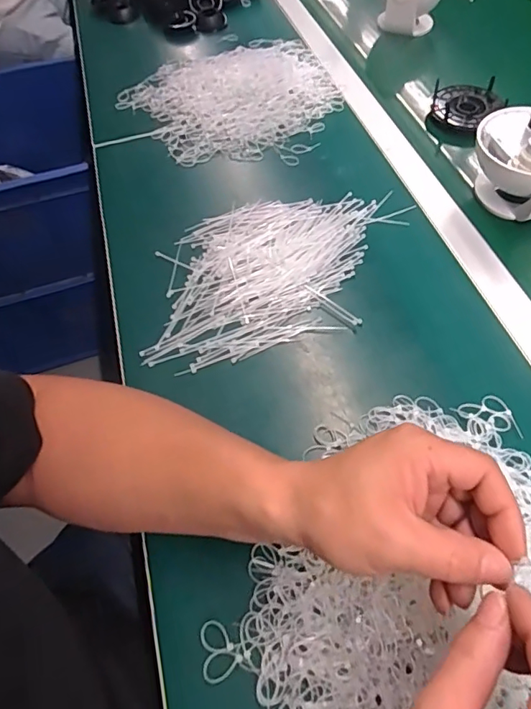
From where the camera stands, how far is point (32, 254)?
1.011 meters

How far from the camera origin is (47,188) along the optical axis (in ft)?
2.895

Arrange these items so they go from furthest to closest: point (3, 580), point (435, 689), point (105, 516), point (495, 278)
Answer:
point (495, 278) → point (105, 516) → point (3, 580) → point (435, 689)

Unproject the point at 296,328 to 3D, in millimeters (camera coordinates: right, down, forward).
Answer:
(30, -27, 470)

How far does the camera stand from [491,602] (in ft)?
0.838

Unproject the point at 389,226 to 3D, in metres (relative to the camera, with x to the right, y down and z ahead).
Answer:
(0.136, -0.140, 0.520)

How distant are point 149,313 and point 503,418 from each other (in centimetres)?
33.2

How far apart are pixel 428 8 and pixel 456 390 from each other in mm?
624

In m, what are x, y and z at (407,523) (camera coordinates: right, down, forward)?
(0.073, 0.083, 0.262)

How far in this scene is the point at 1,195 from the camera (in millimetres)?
869

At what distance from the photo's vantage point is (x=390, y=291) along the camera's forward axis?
0.483 meters

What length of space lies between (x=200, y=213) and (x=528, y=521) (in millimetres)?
427

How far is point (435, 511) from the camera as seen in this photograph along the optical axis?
0.296 m

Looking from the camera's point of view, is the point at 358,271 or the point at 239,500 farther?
the point at 358,271

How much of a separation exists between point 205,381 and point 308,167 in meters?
0.291

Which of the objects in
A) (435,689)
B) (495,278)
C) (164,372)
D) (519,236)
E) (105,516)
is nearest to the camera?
(435,689)

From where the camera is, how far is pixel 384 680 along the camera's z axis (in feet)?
1.049

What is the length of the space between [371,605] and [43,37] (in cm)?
127.8

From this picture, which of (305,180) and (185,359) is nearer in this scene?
(185,359)

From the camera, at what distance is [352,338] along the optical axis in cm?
46.0

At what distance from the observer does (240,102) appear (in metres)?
0.634

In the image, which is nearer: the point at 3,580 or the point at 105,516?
the point at 3,580

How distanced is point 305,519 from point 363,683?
11.5 centimetres
